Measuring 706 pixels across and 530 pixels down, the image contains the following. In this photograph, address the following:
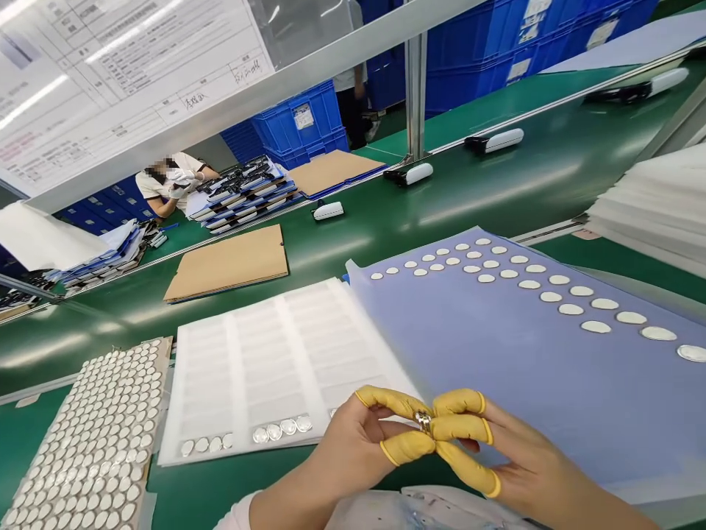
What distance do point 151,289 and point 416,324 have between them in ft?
5.19

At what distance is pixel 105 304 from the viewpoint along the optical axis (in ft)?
3.57

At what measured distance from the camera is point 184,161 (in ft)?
3.45

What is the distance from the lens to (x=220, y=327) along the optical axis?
1.760ft

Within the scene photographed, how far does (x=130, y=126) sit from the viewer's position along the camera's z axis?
0.519ft

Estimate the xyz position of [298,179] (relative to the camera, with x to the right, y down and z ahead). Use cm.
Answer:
(-45.8, -99.7, 199.0)

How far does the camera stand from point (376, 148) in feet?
4.29

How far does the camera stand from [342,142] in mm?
1439

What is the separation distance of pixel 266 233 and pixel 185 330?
20.68 inches

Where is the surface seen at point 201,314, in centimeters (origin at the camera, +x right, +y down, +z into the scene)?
(-92.7, 42.6, 125.1)

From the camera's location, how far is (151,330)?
122.2cm

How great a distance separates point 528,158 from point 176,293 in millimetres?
1468

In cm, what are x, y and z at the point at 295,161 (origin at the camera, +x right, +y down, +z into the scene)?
(-32.8, -81.3, 133.9)

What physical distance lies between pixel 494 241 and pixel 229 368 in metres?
0.74

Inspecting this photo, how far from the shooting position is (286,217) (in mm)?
1013

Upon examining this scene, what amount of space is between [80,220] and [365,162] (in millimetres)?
4571

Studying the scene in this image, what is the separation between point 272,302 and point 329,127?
1.36m

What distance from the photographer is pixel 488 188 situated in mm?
1109
